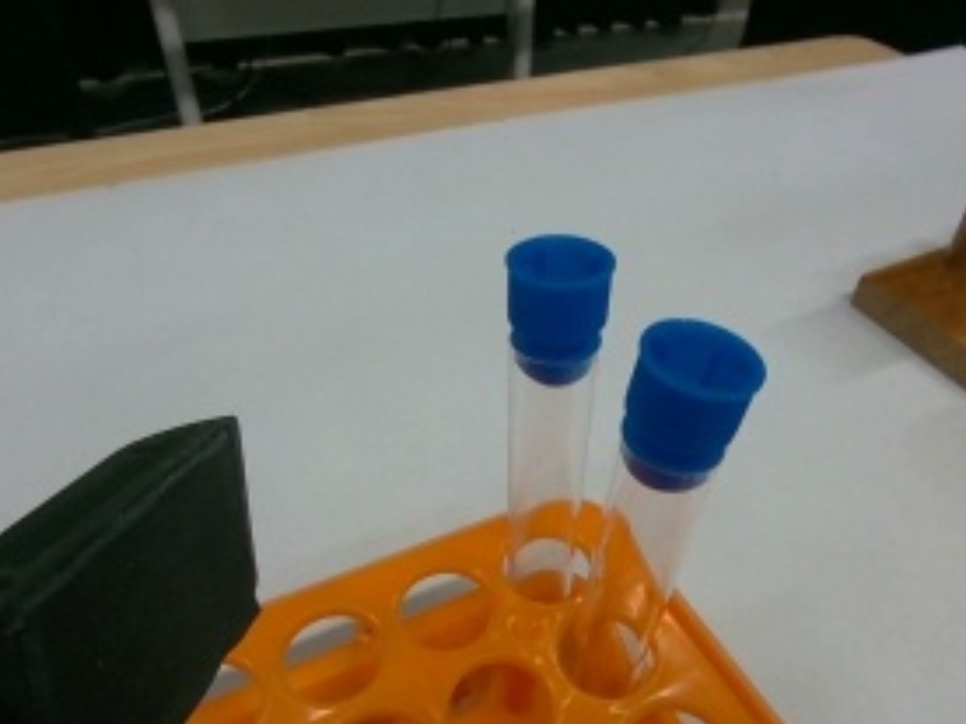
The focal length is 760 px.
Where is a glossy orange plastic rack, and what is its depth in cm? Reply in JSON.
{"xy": [393, 722], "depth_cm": 13.3}
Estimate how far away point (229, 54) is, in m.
1.938
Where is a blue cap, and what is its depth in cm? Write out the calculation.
Pixel: (558, 267)
Endpoints: (560, 236), (560, 382)
Apparent span = 382 - 236 = 146 px
Real span ≈ 2.3 cm
Distance from the camera = focal length × real span / apparent span = 760 × 2.3 / 146 = 12.0 cm
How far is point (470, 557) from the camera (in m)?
0.156
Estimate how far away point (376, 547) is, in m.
0.215
